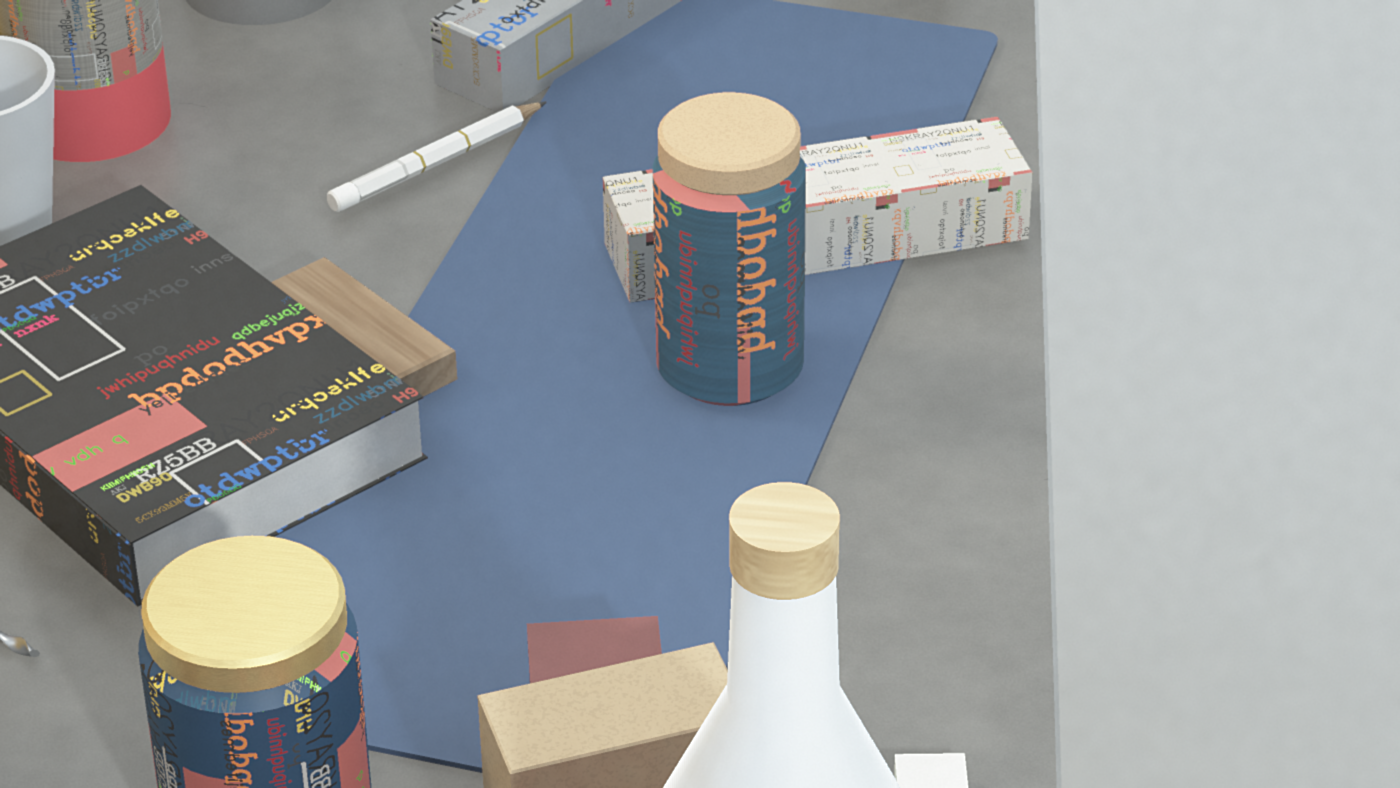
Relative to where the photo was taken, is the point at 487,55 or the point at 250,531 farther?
the point at 487,55

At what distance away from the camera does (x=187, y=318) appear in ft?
4.814

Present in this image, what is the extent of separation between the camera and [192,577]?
121.1cm

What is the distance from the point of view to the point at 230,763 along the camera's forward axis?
3.932 feet

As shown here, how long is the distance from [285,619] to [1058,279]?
1.996m

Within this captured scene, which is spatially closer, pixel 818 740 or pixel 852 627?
pixel 818 740

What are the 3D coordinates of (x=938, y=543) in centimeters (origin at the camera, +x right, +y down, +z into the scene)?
(9.7, 6.1, 139.9)

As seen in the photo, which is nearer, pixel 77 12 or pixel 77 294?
pixel 77 294

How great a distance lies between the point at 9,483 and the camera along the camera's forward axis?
1.421 metres

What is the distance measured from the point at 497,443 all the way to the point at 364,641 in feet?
0.440

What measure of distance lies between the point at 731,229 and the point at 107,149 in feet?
1.217

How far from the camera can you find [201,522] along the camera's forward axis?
54.01 inches

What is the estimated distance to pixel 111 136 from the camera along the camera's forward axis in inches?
63.98

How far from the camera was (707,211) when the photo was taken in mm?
1403

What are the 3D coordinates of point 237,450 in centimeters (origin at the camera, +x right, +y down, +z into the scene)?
(-18.7, 2.3, 139.4)

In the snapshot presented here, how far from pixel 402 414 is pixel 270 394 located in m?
0.055

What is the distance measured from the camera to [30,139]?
1.534m
